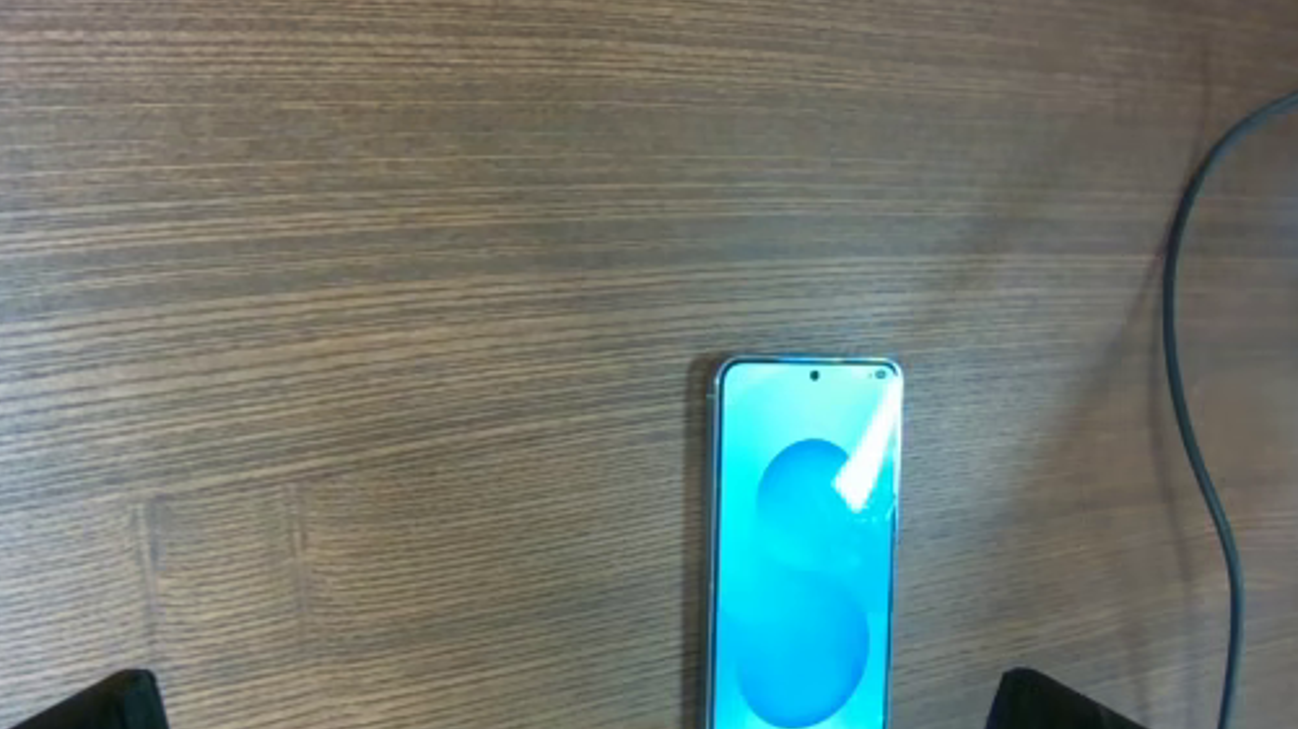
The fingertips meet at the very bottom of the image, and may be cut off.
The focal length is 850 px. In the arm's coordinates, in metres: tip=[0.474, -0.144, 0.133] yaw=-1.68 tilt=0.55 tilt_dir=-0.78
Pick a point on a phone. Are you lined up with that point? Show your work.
Phone: pixel (808, 413)
Spot straight below the gripper: (392, 523)
Offset right in the image ≈ 0.128 m
Offset up in the image ≈ 0.030 m
Image right, in the arm's axes = (cos(yaw), sin(yaw)) = (cos(-1.68), sin(-1.68)) = (-0.109, -0.994)
Image up, in the arm's axes = (-sin(yaw), cos(yaw)) = (0.994, -0.109)
Move = offset right × image right + offset up × image up = 0.128 × (-0.109, -0.994) + 0.030 × (0.994, -0.109) = (0.016, -0.131) m
New position = tip + move = (0.474, -0.144) + (0.016, -0.131) = (0.490, -0.275) m
Distance to move = √(0.016² + (-0.131)²) = 0.132 m
Lined up (within 0.02 m)? 0.132 ≥ 0.02, so no
